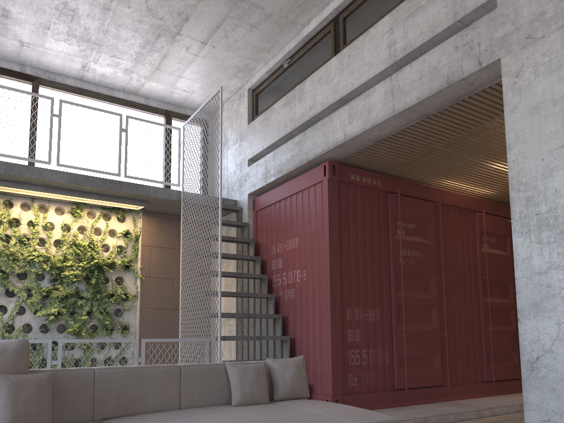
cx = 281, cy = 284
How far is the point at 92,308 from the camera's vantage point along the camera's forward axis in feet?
24.3

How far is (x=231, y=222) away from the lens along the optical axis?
24.1 feet

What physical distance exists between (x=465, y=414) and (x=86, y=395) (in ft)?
14.5

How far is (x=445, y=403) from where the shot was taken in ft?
21.6

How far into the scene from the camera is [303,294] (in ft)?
20.8

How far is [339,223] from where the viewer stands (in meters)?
6.06

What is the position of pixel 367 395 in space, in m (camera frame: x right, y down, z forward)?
(1.06, 1.38, 5.99)

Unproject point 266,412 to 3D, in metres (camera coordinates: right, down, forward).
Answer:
(-0.10, 0.89, 3.34)

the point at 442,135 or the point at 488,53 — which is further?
the point at 442,135

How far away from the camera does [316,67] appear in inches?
250

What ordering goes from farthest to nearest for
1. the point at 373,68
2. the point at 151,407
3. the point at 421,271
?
the point at 421,271 > the point at 373,68 > the point at 151,407

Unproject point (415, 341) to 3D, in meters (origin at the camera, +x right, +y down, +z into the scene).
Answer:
(1.80, 0.77, 6.52)

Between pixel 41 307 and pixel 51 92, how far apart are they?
3.33 m

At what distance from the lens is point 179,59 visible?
7.15 meters

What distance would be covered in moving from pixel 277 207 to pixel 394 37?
2.75 meters

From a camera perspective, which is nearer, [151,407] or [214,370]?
[151,407]

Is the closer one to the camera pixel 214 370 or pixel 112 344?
pixel 214 370

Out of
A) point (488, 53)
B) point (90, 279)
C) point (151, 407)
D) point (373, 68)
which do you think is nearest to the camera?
point (151, 407)

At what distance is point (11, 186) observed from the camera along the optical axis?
6356 mm

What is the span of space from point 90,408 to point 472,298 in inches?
232

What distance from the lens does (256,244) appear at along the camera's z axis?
7.46 metres

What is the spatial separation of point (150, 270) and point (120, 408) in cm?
465

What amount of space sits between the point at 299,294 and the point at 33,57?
5.23 m
